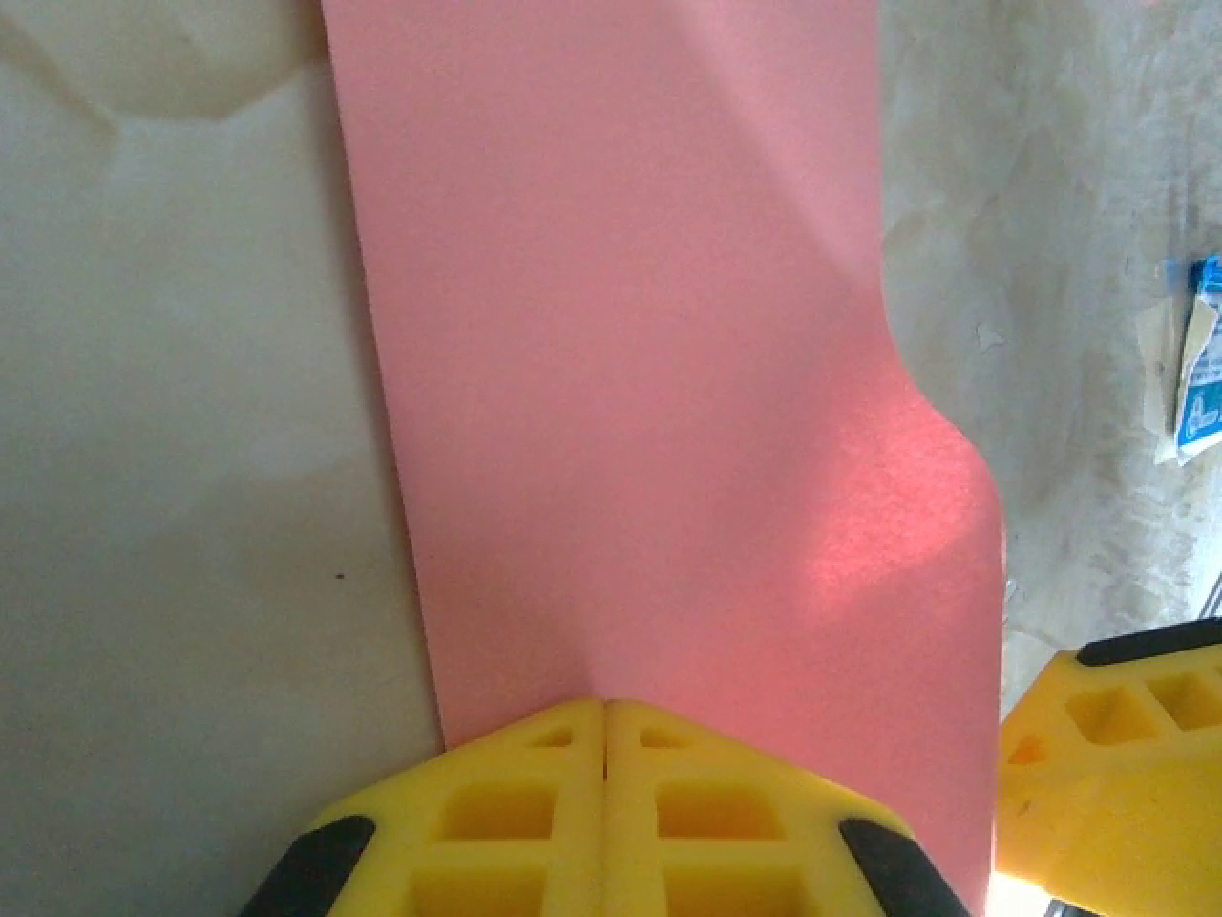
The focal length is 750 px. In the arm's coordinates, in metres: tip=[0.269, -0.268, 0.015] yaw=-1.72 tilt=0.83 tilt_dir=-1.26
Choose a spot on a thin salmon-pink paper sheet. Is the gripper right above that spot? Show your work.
Thin salmon-pink paper sheet: pixel (690, 497)
Where the gripper would land: (588, 730)
Error right in the image ≈ 0.017 m
Error up in the image ≈ 0.028 m
Image right, in the arm's axes = (cos(yaw), sin(yaw)) = (cos(-1.72), sin(-1.72)) = (-0.149, -0.989)
Image up, in the arm's axes = (-sin(yaw), cos(yaw)) = (0.989, -0.149)
Move = error right * image right + error up * image up = 0.017 * (-0.149, -0.989) + 0.028 * (0.989, -0.149) = (0.025, -0.021) m
Target = tip + move = (0.269, -0.268) + (0.025, -0.021) = (0.294, -0.289) m
Length of the move = sqrt(0.025^2 + (-0.021)^2) = 0.033 m
Lined up (within 0.02 m)? 0.033 >= 0.02, so no
